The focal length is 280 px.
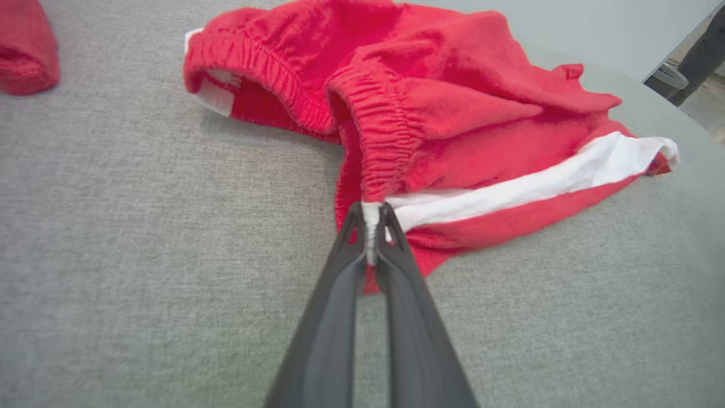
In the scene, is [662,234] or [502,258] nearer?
[502,258]

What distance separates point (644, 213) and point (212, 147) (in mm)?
291

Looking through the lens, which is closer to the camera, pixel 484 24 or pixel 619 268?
pixel 484 24

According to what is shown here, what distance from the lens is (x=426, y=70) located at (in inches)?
5.00

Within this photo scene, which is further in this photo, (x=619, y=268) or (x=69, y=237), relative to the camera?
(x=619, y=268)

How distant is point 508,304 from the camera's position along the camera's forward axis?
0.132 metres

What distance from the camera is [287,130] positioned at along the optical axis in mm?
151

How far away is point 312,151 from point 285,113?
25 mm

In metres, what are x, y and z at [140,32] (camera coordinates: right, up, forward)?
(-0.143, 0.105, 0.169)

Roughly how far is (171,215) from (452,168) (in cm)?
12.6

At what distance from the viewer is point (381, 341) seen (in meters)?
0.109

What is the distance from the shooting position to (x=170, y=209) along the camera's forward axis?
0.113m

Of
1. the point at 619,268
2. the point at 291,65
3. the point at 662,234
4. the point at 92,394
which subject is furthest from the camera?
the point at 662,234

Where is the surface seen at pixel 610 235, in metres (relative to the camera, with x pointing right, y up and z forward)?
(0.161, -0.026, 0.174)

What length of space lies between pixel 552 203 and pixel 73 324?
21.8cm

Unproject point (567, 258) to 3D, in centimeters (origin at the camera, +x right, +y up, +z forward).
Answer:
(11.6, -3.6, 15.5)

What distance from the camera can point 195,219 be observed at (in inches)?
4.46

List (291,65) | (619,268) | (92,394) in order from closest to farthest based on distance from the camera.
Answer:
(92,394) → (291,65) → (619,268)

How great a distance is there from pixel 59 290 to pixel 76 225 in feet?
0.081

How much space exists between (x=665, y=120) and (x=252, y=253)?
520 mm

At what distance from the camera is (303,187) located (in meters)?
0.134

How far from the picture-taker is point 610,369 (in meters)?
0.130

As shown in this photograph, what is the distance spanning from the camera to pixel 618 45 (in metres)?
0.782
